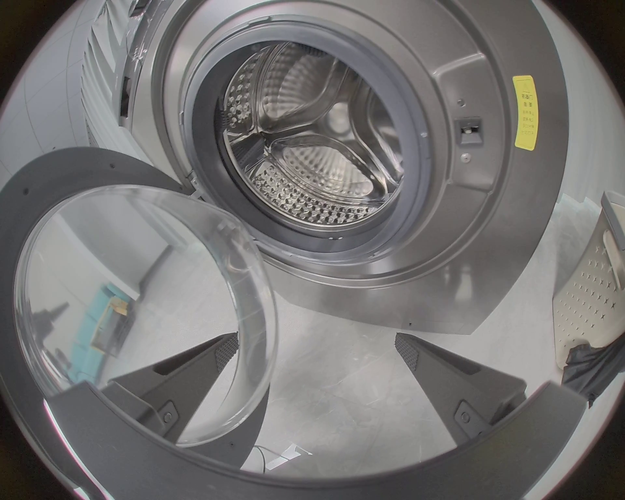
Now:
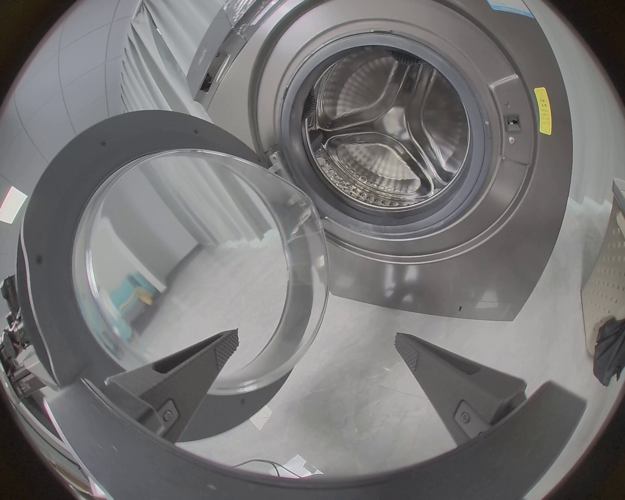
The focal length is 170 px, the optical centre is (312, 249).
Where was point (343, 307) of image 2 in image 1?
[300, 316]
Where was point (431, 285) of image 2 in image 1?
[375, 304]
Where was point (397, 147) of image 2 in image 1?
[343, 150]
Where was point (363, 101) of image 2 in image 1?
[307, 96]
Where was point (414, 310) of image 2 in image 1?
[367, 321]
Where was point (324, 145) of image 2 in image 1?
[269, 149]
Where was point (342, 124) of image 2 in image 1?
[284, 125]
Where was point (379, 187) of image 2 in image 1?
[331, 190]
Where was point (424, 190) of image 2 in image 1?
[377, 194]
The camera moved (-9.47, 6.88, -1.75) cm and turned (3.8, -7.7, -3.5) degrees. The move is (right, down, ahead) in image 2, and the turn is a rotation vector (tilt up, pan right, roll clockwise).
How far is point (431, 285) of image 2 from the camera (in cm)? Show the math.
Same point in image 1: (375, 304)
Lens distortion: too large to triangulate
Estimated depth ≈ 32.9 cm
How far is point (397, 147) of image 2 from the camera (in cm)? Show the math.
Same point in image 1: (343, 150)
Lens distortion: too large to triangulate
Estimated depth ≈ 41.3 cm
